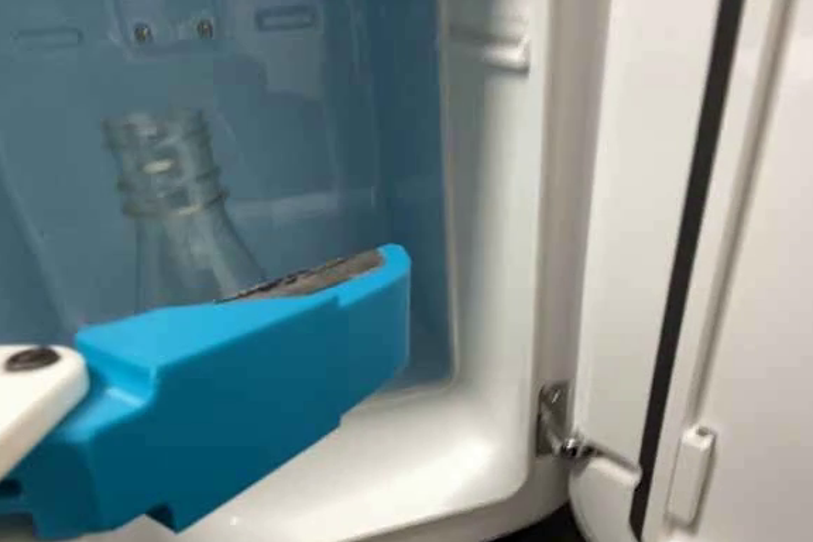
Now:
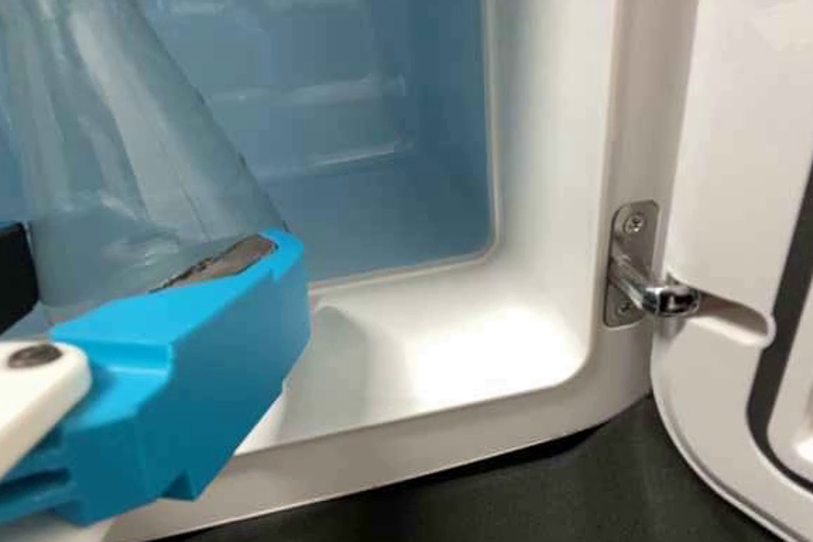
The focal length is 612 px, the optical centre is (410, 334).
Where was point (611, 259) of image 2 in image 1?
[540, 413]
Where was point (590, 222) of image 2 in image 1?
[525, 390]
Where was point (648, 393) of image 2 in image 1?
[567, 504]
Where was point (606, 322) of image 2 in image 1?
[537, 457]
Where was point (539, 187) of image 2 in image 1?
[488, 351]
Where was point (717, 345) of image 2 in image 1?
[609, 478]
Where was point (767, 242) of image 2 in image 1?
[632, 421]
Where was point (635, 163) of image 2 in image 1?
[552, 357]
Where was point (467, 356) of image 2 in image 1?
[438, 474]
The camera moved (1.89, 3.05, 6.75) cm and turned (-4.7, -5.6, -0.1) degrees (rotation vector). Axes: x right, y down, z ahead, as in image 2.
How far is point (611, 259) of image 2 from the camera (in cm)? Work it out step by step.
Match in image 1: (540, 413)
Lens distortion: small
Corrected for the turn = (540, 413) rotated by (4.7, 5.6, 0.1) degrees = (603, 364)
Disparity in y = 364 - 259 = 105 px
Pixels from centre = 364 - 334 = 30 px
Depth = (focal length × move down - pixels from centre × move ahead) / disparity = (612 × 3.05 - 30 × 6.75) / 105 = (1866.6 - 202.5) / 105 = 1664.1 / 105 = 15.8 cm
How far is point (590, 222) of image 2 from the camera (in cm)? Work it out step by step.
Match in image 1: (525, 390)
Lens distortion: small
Corrected for the turn = (525, 390) rotated by (4.7, 5.6, 0.1) degrees = (588, 341)
Disparity in y = 341 - 222 = 119 px
Pixels from centre = 341 - 334 = 7 px
Depth = (focal length × move down - pixels from centre × move ahead) / disparity = (612 × 3.05 - 7 × 6.75) / 119 = (1866.6 - 47.25) / 119 = 1819.35 / 119 = 15.3 cm
